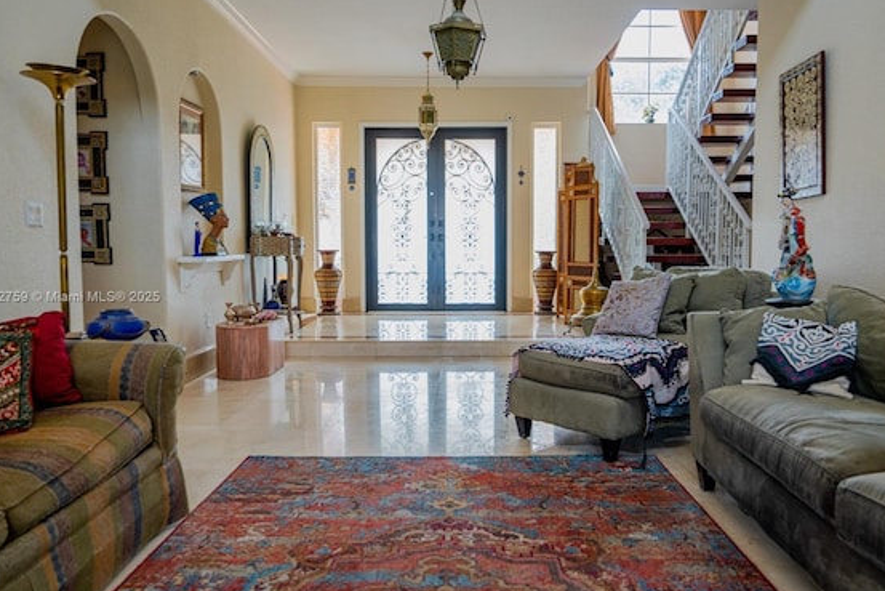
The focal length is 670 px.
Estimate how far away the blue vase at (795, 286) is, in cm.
335.7
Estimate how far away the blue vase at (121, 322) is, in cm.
336.1
